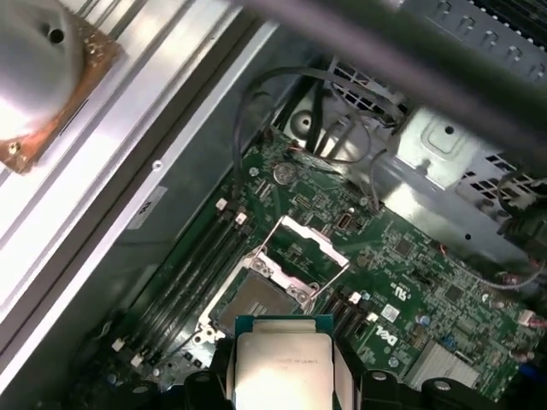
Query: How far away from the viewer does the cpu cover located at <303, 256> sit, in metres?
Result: The camera is 0.296 metres from the cpu cover located at <303, 256>.
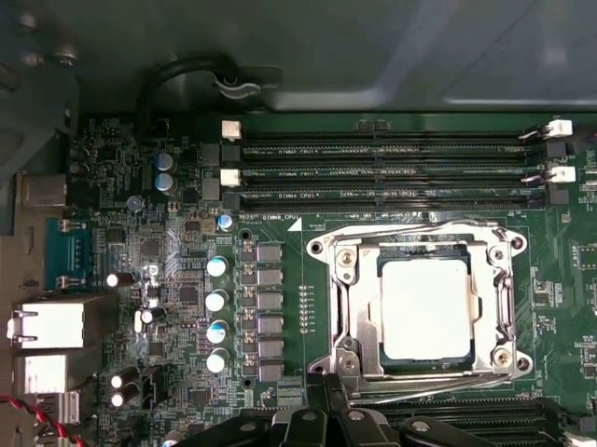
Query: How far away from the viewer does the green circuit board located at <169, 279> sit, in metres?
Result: The camera is 0.165 metres from the green circuit board located at <169, 279>.
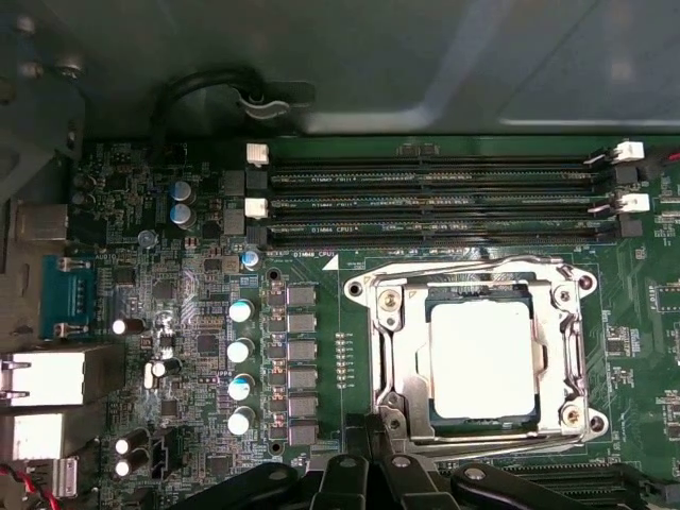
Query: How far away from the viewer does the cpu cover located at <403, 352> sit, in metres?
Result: The camera is 0.159 metres from the cpu cover located at <403, 352>.
